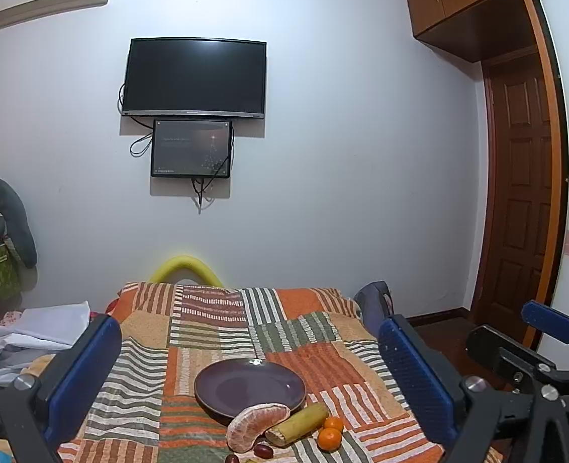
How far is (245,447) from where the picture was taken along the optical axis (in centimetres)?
35.6

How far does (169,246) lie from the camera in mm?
1521

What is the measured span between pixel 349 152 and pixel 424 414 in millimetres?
1730

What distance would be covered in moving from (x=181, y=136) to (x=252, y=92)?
0.419 metres

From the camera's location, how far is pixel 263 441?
15.07 inches

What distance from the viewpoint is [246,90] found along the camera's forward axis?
1.435 m

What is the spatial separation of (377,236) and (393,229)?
0.130 m

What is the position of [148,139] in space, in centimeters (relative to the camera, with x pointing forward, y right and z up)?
(141.1, -68.5, 47.3)

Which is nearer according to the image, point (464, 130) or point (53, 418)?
point (53, 418)

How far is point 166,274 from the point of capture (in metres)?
1.491

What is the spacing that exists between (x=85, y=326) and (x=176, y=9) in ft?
5.377

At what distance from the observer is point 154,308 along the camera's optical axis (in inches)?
28.19

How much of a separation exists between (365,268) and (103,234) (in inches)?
59.67

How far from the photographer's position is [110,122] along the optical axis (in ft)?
4.396

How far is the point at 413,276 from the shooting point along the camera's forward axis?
1968 millimetres

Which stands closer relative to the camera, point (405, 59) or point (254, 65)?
point (254, 65)

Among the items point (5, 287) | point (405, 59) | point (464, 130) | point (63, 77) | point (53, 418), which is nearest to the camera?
point (53, 418)

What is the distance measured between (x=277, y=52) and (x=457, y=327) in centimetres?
219.9

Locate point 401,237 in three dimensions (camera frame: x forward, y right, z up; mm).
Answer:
(1884, 751, -37)

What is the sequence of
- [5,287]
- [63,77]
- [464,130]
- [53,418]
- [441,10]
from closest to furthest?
[53,418] → [5,287] → [63,77] → [441,10] → [464,130]

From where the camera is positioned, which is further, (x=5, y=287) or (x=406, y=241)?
(x=406, y=241)

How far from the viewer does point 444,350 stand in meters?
1.698

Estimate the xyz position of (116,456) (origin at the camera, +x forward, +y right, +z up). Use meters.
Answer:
(0.284, -0.212, -0.303)
